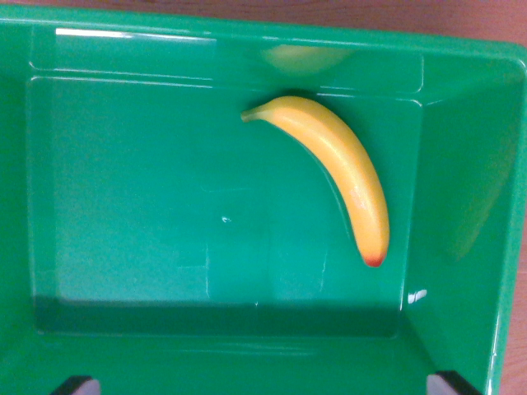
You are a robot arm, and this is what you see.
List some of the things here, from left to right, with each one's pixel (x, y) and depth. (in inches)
green plastic bin: [154, 239], 18.0 in
yellow banana: [311, 123], 16.3 in

